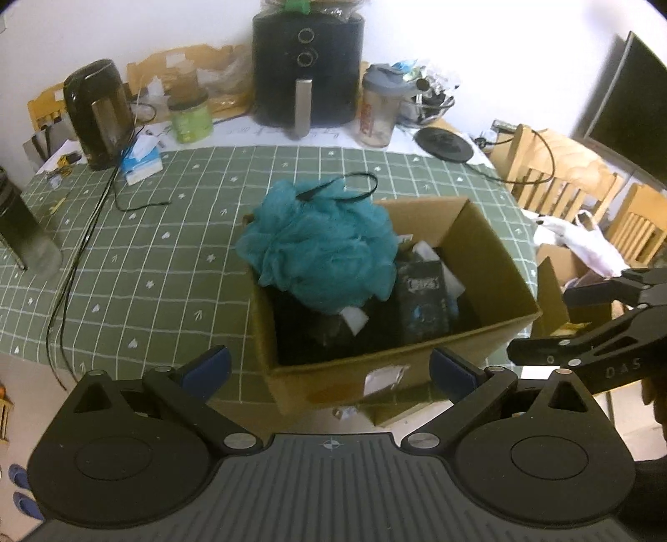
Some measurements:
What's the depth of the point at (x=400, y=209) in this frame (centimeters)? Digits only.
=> 31.1
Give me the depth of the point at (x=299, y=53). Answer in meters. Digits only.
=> 0.486
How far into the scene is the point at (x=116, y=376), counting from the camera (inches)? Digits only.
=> 12.7
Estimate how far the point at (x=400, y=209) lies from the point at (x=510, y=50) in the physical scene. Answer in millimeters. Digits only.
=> 912
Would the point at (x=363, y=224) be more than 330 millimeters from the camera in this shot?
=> No
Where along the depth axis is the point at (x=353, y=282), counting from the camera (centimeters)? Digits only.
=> 21.8
